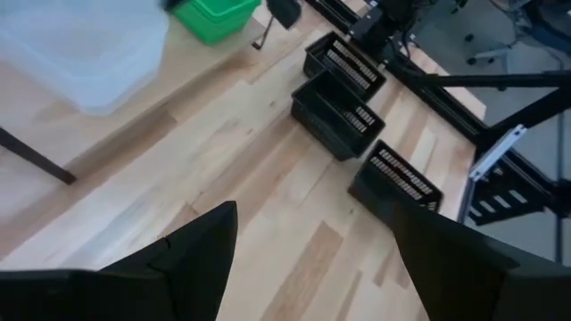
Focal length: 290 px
(1) How far are the gripper fingertips from the green basket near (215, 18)? I need it in inches. Round it.
Solution: 15 inches
